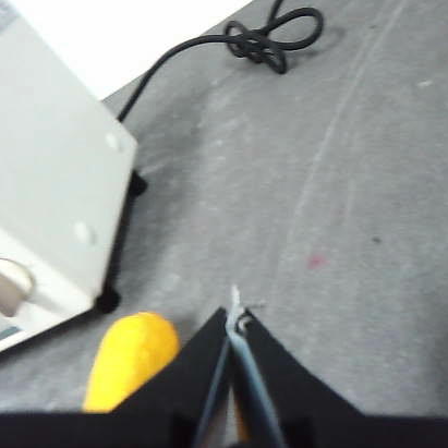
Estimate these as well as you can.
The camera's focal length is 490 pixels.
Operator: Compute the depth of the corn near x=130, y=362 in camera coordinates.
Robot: 26.1 cm
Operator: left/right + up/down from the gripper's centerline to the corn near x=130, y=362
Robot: 5.5 cm to the left, 9.1 cm down
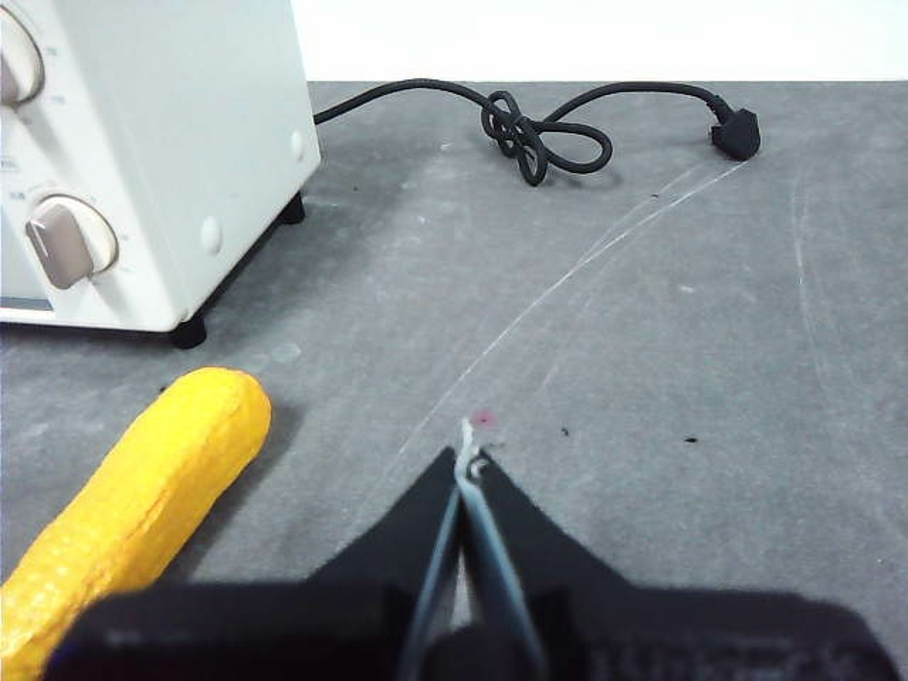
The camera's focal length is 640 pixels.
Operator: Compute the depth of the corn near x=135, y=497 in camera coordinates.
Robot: 21.8 cm
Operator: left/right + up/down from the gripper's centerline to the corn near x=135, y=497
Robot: 11.1 cm to the left, 5.7 cm down
